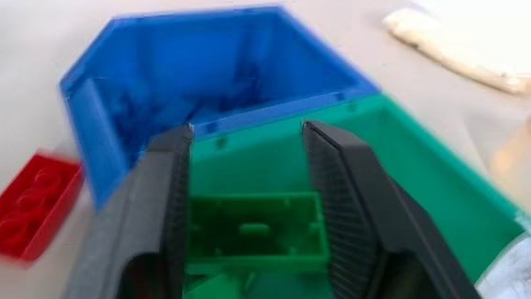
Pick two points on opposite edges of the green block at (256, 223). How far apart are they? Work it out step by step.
True size ≈ 1.6 cm
Opposite edges: (256, 195), (257, 269)
Size in pixels = √((257 - 256)² + (269 - 195)²) = 74 px
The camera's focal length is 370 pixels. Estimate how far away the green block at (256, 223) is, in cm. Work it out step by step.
Distance from the camera = focal length · true size / size in pixels = 370 · 1.6 / 74 = 8.0 cm
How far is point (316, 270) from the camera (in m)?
0.080
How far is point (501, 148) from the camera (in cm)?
31.9
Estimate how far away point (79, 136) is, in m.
0.212
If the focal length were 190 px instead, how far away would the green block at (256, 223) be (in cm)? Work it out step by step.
Distance from the camera = focal length · true size / size in pixels = 190 · 1.6 / 74 = 4.1 cm
